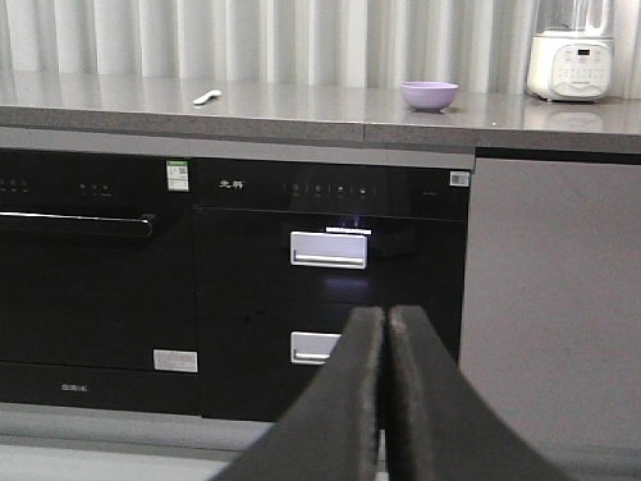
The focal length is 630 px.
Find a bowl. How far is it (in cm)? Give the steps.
Location: (421, 94)
Opposite edges: (402, 95), (454, 95)
Size in pixels = 454 − 402 = 52 px
Physical size ≈ 11.5 cm
Distance from the camera = focal length × physical size ÷ size in pixels = 630 × 11.5 ÷ 52 = 139.3 cm
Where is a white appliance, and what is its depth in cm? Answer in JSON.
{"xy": [572, 42], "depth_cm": 158.9}
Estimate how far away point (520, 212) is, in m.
1.29
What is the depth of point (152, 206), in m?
1.34
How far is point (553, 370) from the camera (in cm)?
138.8
